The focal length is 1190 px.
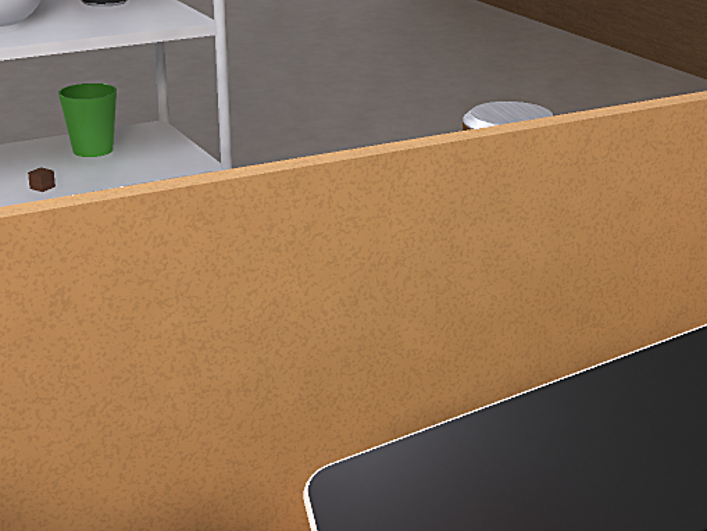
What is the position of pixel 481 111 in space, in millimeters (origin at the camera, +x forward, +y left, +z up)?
(651, -70, 85)

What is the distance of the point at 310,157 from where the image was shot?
1.541 feet

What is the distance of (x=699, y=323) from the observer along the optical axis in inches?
23.68

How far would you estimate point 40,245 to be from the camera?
424 mm

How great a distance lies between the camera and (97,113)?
186.7 centimetres

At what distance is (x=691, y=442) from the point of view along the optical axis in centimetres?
36.1

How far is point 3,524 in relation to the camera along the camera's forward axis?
1.508ft

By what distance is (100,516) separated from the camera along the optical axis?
0.479 metres

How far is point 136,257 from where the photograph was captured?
0.443m

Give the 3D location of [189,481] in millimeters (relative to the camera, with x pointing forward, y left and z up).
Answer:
(492, 67, -89)

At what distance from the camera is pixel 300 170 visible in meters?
0.460
